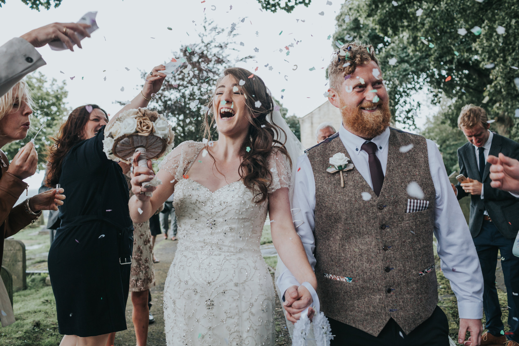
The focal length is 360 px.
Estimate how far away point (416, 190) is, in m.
2.096
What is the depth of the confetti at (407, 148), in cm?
221.9
